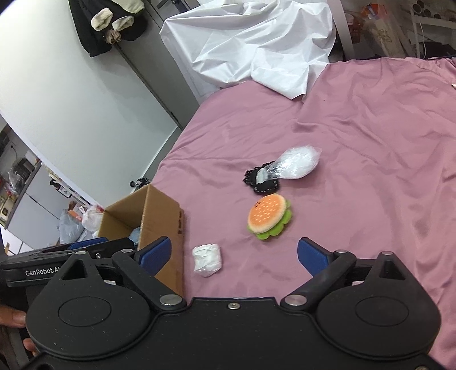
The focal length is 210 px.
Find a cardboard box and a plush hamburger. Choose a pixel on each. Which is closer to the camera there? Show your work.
Cardboard box: at (148, 208), depth ~ 31.4 cm
Plush hamburger: at (268, 217), depth ~ 26.5 cm
Depths: 26.5 < 31.4
Closer: plush hamburger
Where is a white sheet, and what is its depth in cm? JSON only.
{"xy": [278, 44], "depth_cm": 58.3}
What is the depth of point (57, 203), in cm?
178.5
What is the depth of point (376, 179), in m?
0.229
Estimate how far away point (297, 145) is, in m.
0.357
